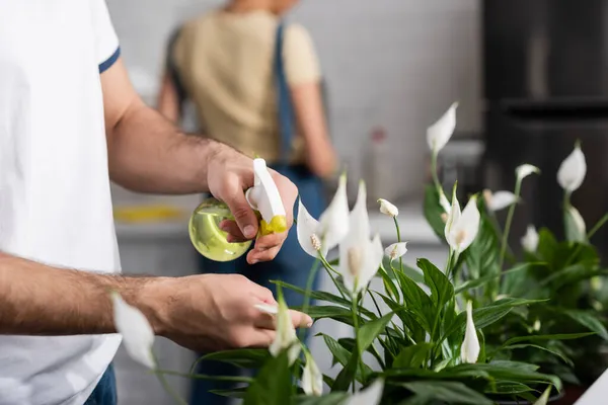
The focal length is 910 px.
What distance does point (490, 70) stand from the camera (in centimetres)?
256

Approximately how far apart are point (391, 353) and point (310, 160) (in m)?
1.67

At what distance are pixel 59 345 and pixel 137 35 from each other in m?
2.44

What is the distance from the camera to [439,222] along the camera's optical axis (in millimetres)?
1124

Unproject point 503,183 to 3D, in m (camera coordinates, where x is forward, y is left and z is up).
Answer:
(2.56, -0.56, 0.05)

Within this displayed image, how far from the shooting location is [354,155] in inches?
127

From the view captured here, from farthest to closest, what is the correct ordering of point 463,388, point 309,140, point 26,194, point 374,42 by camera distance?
point 374,42 > point 309,140 > point 26,194 > point 463,388

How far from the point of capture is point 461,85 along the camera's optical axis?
3152 mm

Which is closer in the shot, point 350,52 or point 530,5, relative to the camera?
point 530,5

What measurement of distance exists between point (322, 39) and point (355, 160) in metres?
0.44

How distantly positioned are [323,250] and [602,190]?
1.94 m

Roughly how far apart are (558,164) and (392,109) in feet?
2.75

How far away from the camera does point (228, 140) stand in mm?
2551

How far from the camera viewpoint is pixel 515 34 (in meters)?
2.52

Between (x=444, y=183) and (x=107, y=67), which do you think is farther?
(x=444, y=183)

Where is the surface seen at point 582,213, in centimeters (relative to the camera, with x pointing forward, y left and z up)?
(244, -75, -3)

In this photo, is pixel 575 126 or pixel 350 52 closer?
pixel 575 126

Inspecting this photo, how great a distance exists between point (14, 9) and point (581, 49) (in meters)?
1.79

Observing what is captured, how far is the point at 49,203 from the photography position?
3.61 feet

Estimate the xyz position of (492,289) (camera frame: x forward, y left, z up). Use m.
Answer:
(1.09, -0.23, -0.10)

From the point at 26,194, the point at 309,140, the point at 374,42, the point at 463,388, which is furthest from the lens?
the point at 374,42

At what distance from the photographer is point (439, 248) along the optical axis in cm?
256

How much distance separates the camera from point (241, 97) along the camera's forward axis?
2.51 metres
